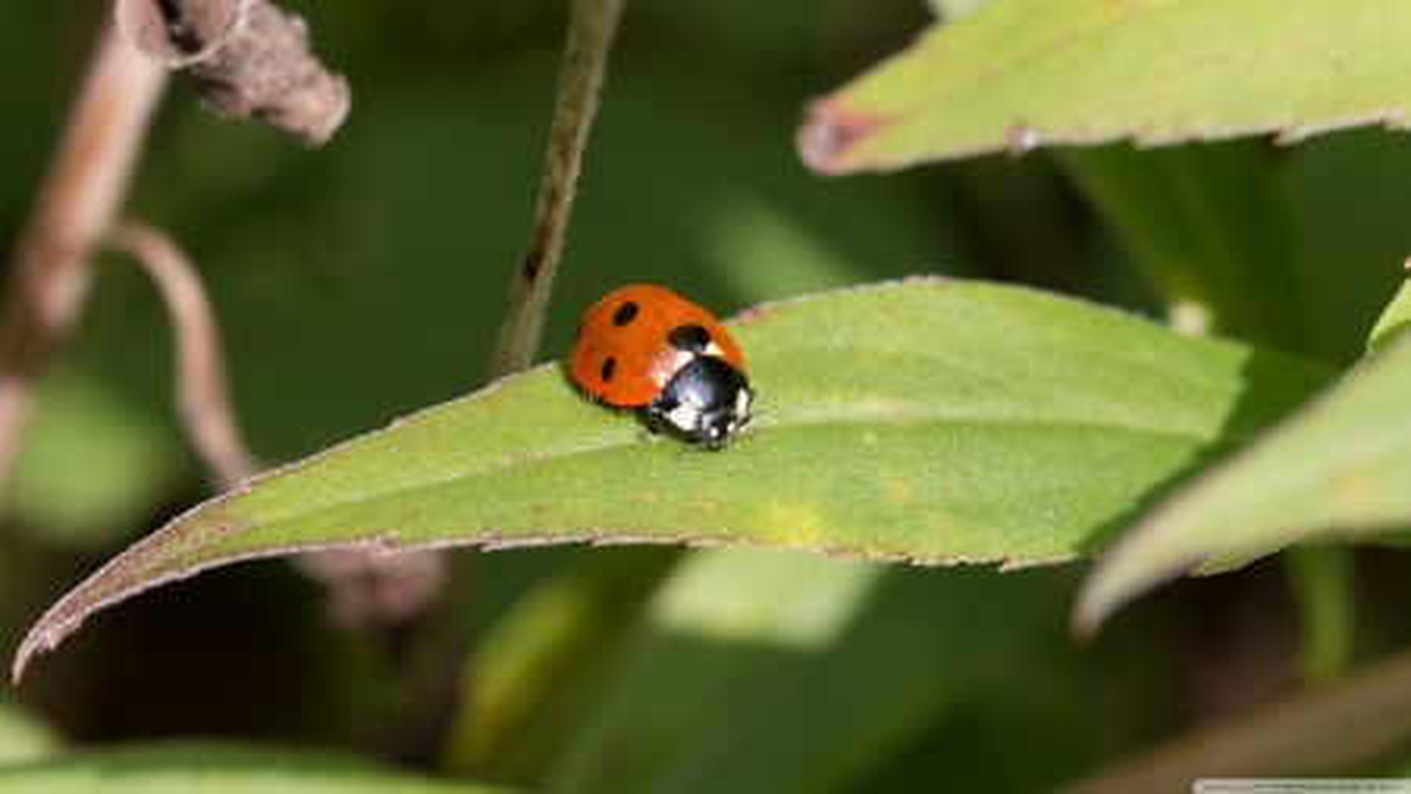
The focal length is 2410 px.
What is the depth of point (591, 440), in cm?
7.9
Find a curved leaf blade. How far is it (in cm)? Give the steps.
Pixel: (816, 469)
Endpoints: (26, 638), (1324, 375)
Span in pixels = √((1324 − 26)² + (638 − 375)²) = 1324 px
True span ≈ 4.4 cm
Distance = focal length × true span / span in pixels = 2410 × 4.4 / 1324 = 8.0 cm
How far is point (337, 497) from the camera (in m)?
0.074
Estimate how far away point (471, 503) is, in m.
0.075
